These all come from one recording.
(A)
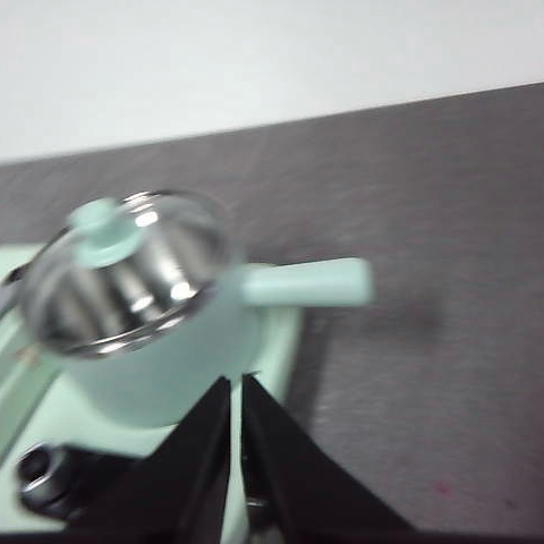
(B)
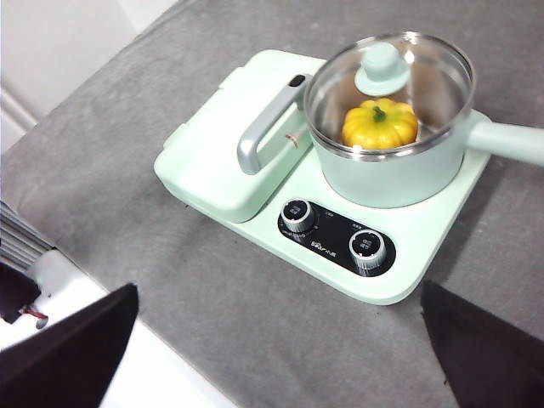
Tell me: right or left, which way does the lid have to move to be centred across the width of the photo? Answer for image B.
left

